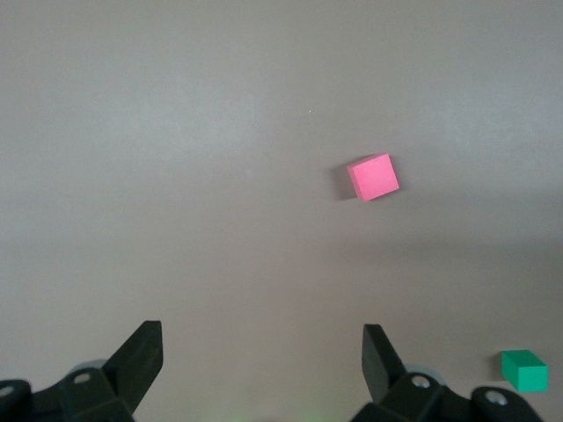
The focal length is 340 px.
how far is the red cube @ (373, 176) off the gripper centerline, left or right?
(a) left by 5.9in
(b) right by 5.9in
-> b
Estimate the camera's range to the red cube @ (373, 176).
(a) 36.7in
(b) 21.2in
-> b
Teleop check: in the wrist view, should I jog up or down to line up with the red cube @ (373, 176), and how far?
(a) down by 3.5in
(b) up by 3.5in
-> b
